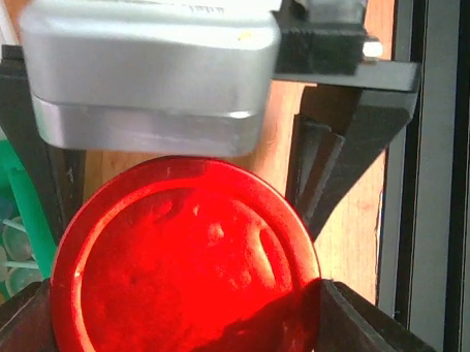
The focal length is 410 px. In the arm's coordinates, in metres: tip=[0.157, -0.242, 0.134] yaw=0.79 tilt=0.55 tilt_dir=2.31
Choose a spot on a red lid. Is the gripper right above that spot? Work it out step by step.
Red lid: pixel (185, 279)
Where the gripper would land: (188, 307)
Error right in the picture ≈ -0.001 m
Error up in the picture ≈ 0.007 m
Picture right, in the arm's axes = (cos(yaw), sin(yaw)) = (cos(0.79), sin(0.79)) = (0.704, 0.710)
Picture up, in the arm's axes = (-sin(yaw), cos(yaw)) = (-0.710, 0.704)
Move = error right × picture right + error up × picture up = -0.001 × (0.704, 0.710) + 0.007 × (-0.710, 0.704) = (-0.006, 0.004) m
Target = tip + move = (0.157, -0.242) + (-0.006, 0.004) = (0.151, -0.238) m
Length of the move = √((-0.006)² + 0.004²) = 0.007 m
Lined up (within 0.02 m)? 0.007 < 0.02, so yes
